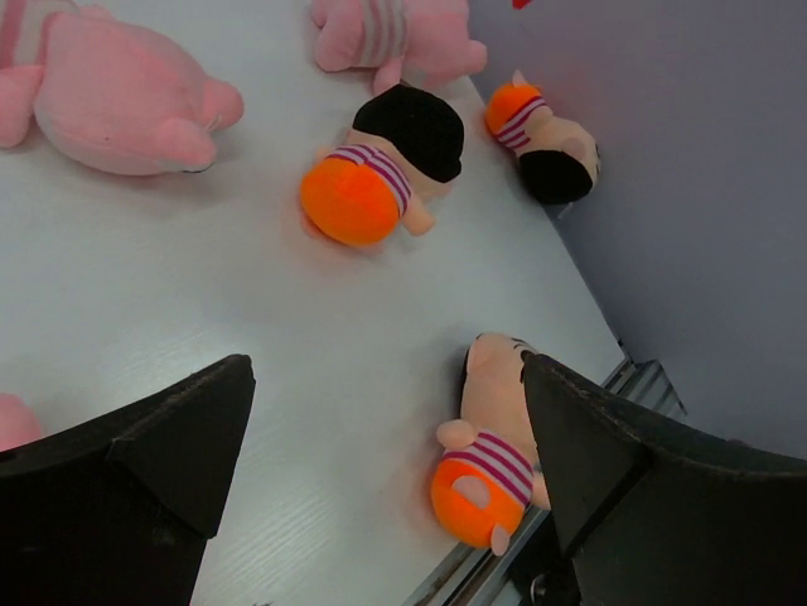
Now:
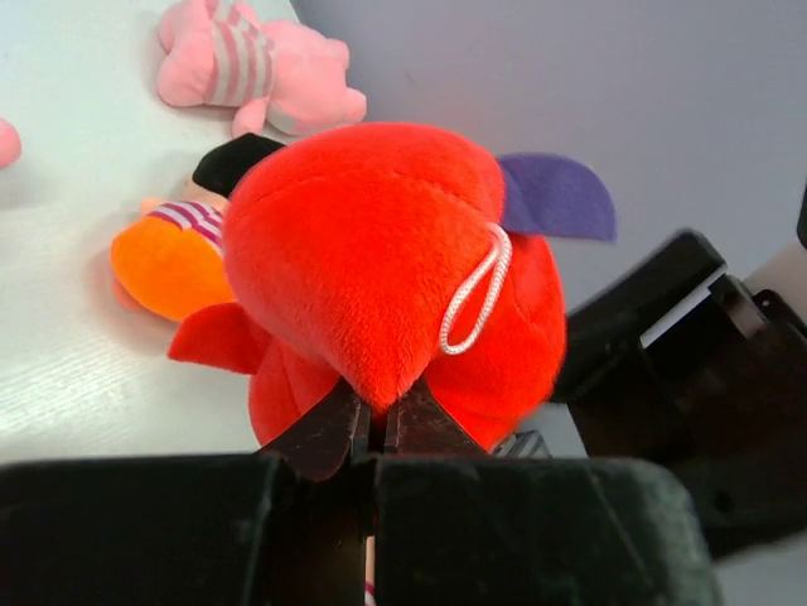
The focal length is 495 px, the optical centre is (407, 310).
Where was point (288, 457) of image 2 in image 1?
on the gripper
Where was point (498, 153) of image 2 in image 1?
hidden
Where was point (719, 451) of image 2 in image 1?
out of view
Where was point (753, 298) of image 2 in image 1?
moved
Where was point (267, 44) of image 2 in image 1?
[403, 8]
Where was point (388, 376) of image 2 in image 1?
moved
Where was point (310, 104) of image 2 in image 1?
[439, 58]
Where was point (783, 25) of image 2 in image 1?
out of view
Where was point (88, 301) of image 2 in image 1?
[285, 231]
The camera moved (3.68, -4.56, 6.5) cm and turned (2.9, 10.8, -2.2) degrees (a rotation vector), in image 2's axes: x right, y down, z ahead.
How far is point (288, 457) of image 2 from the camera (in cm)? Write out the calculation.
Same point in image 1: it moves with the camera, so can't triangulate
Estimated depth ≈ 7.5 cm
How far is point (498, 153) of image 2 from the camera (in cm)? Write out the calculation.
Same point in image 1: hidden, so can't triangulate
Estimated depth ≈ 58.4 cm
